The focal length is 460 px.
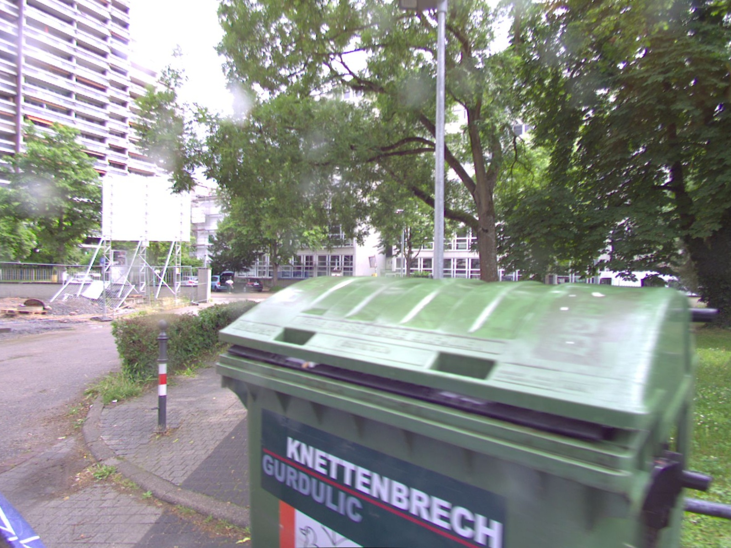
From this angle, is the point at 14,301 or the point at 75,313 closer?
the point at 75,313

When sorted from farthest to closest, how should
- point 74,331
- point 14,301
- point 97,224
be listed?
point 97,224 → point 14,301 → point 74,331

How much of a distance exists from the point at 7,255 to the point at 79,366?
50.3 meters

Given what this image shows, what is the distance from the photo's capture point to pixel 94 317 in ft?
58.6

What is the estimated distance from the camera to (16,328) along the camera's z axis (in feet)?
47.7

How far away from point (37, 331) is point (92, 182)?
61.2ft

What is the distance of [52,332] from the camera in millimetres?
13440

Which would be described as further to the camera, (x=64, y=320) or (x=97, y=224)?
(x=97, y=224)

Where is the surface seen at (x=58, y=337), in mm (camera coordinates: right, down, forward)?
(-9364, 1755, 12182)

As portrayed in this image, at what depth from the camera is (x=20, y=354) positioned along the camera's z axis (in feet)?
30.3

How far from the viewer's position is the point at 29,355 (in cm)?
899

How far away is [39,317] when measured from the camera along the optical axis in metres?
16.1

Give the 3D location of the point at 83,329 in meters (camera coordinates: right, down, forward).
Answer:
(-10.43, 1.81, 14.73)

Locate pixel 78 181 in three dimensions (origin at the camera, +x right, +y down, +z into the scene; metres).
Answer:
(-19.94, -5.74, 27.63)

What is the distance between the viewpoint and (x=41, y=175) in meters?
28.7

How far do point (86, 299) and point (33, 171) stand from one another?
13.5 meters

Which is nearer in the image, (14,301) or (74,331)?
(74,331)

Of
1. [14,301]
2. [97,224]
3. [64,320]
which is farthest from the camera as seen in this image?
[97,224]

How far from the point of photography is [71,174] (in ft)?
92.0

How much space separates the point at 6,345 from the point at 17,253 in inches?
2259

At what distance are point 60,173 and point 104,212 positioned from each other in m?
5.49

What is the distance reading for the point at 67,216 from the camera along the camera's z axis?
89.5ft

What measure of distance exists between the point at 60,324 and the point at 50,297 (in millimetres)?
13259
